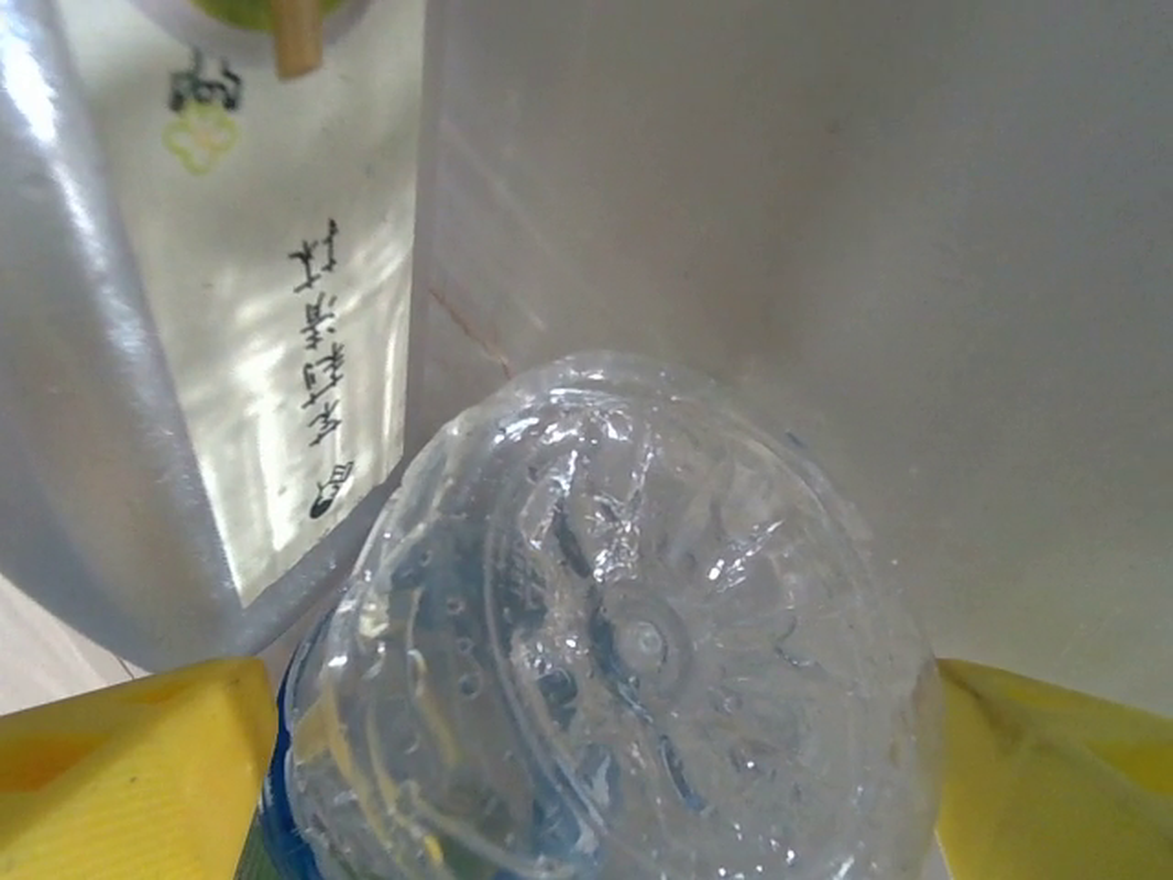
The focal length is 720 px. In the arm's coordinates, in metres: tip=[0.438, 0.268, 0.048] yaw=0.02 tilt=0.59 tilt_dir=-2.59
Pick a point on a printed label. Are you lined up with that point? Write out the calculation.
Printed label: at (330, 349)
Where the gripper would land: (593, 697)
Error right in the image ≈ -0.030 m
Error up in the image ≈ 0.045 m
Image right, in the arm's axes = (cos(yaw), sin(yaw)) = (cos(0.02), sin(0.02)) = (1.000, 0.020)
Image up, in the arm's axes = (-sin(yaw), cos(yaw)) = (-0.020, 1.000)
Move = error right × image right + error up × image up = -0.030 × (1.000, 0.020) + 0.045 × (-0.020, 1.000) = (-0.031, 0.044) m
Goal = tip + move = (0.438, 0.268) + (-0.031, 0.044) = (0.407, 0.312) m
Length of the move = √((-0.031)² + 0.044²) = 0.054 m
Lined up (within 0.02 m)? 0.054 ≥ 0.02, so no
